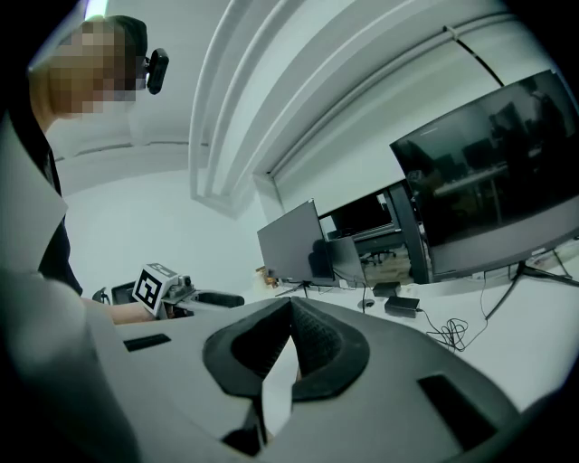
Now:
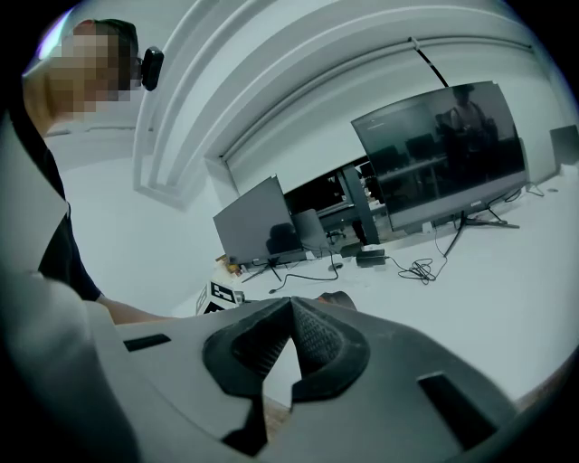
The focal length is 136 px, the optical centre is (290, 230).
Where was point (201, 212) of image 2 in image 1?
[248, 224]
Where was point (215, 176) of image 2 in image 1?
[262, 192]
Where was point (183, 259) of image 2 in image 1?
[230, 261]
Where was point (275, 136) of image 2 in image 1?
[318, 153]
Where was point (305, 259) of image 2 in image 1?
[338, 286]
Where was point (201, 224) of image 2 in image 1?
[248, 233]
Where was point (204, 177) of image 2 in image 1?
[253, 192]
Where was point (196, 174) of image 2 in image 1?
[246, 188]
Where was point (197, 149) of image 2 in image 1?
[247, 165]
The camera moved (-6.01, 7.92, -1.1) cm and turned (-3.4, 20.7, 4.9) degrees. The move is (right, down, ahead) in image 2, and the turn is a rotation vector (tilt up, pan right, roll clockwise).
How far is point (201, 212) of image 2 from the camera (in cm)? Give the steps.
Same point in image 1: (248, 224)
Lens distortion: too large to triangulate
Depth by eye ≈ 125.5 cm
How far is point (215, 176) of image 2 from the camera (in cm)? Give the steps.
Same point in image 1: (262, 192)
Lens distortion: too large to triangulate
Depth by eye ≈ 106.7 cm
